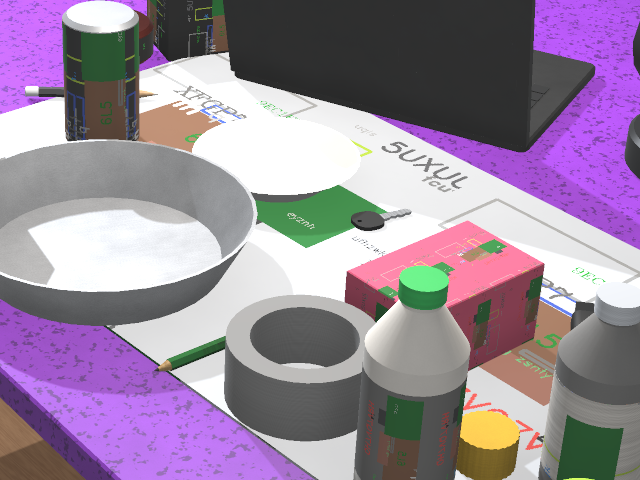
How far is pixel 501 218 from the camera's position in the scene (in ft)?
4.477

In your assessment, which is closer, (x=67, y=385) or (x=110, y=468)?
(x=110, y=468)

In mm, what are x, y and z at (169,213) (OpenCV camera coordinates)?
(-125, -22, 1333)

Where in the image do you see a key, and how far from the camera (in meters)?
(375, 219), 1.344 meters

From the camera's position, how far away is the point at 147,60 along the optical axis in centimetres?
161.0

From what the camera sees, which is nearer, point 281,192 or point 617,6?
point 281,192

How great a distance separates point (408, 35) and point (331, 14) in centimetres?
7.7

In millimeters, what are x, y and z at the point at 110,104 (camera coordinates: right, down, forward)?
(-182, -118, 1399)

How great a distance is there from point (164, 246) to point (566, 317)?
323mm

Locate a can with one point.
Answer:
(101, 71)

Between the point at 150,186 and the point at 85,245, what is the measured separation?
94 mm

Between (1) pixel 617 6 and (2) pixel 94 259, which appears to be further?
(1) pixel 617 6

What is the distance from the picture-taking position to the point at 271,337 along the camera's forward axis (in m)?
1.143

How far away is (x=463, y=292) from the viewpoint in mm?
1131

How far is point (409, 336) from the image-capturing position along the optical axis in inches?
38.10

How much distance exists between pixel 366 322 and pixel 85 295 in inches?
7.99

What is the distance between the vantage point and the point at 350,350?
1.134m

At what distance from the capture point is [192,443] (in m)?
1.079

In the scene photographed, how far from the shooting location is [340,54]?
1495 millimetres
